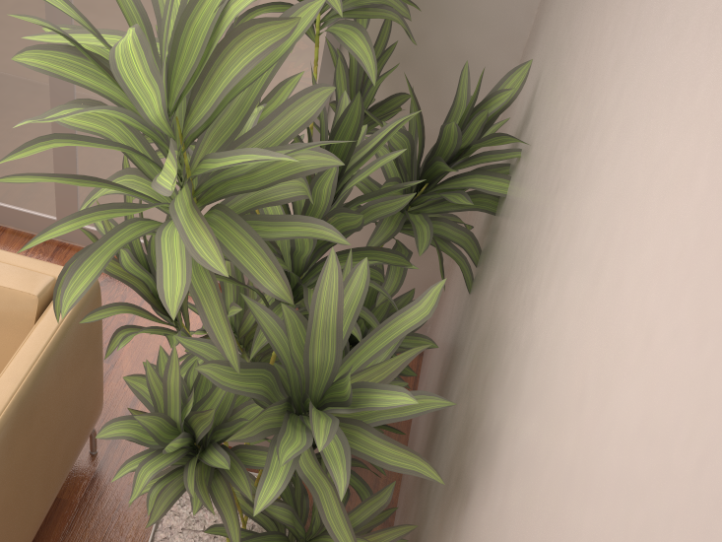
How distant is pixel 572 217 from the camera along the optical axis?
57.1 inches

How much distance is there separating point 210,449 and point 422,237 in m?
0.82

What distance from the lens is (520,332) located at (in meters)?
1.62

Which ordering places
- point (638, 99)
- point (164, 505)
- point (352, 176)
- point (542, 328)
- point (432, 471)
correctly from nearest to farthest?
1. point (638, 99)
2. point (542, 328)
3. point (432, 471)
4. point (164, 505)
5. point (352, 176)

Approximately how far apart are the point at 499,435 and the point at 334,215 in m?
0.70

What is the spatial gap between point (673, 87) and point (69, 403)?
1974 mm

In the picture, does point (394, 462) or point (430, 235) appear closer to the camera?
point (394, 462)

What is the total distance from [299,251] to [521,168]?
0.61m

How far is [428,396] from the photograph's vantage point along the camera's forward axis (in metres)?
1.77

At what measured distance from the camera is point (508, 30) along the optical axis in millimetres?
2922

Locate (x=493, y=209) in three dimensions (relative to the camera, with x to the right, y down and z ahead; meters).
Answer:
(0.37, -0.17, 2.50)

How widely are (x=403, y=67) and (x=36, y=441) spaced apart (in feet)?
5.67

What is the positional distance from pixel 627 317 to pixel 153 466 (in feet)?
3.85

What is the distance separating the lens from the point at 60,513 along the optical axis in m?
2.75

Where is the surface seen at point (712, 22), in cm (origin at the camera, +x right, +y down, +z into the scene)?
(39, -27, 100)

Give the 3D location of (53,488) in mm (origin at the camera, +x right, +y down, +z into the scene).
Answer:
(-928, 655, 2541)

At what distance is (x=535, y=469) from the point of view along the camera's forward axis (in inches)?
48.3

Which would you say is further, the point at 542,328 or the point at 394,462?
the point at 394,462

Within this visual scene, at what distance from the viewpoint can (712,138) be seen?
2.93 feet

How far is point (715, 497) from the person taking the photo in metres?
0.66

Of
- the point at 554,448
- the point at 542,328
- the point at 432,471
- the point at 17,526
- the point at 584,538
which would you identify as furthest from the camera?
the point at 17,526

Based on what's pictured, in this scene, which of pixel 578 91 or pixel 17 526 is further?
pixel 17 526

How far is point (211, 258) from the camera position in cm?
134
